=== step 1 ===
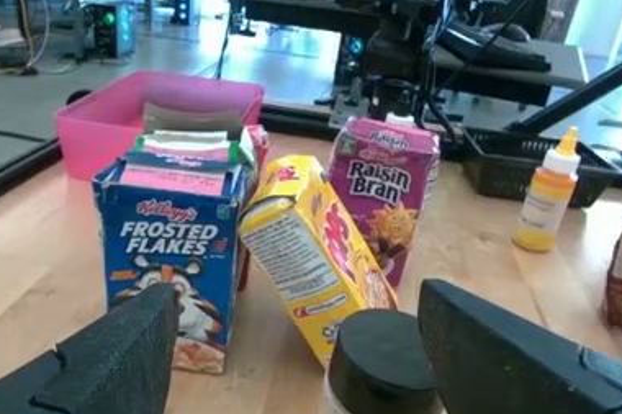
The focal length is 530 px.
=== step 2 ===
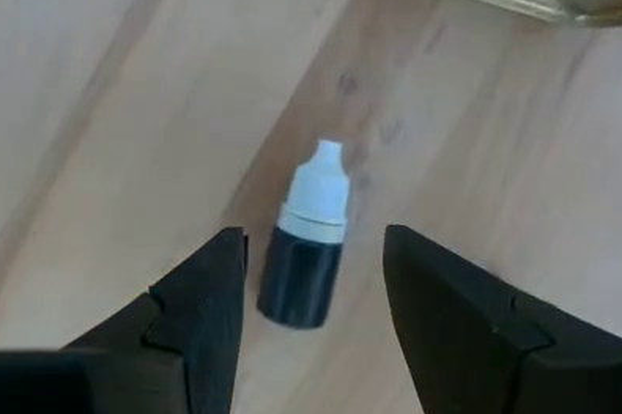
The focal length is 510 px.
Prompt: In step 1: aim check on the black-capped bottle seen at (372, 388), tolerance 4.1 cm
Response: no

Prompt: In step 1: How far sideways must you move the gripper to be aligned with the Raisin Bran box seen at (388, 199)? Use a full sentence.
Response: The lateral offset of the Raisin Bran box seen at (388, 199) from the gripper fingertips is 9.7 cm right.

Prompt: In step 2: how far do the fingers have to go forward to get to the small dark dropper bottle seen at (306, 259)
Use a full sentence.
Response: The approach depth from the fingertips to the small dark dropper bottle seen at (306, 259) is about 1.5 cm.

